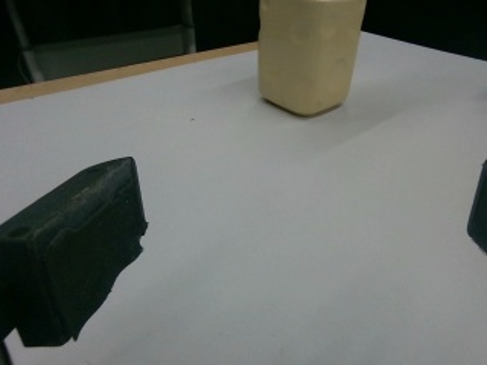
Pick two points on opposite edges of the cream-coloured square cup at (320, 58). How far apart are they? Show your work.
Actual size ≈ 9.9 cm
Edges: (257, 58), (355, 58)
Size in pixels = 355 − 257 = 98 px
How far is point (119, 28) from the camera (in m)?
1.605
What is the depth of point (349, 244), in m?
0.208
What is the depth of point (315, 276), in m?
0.186
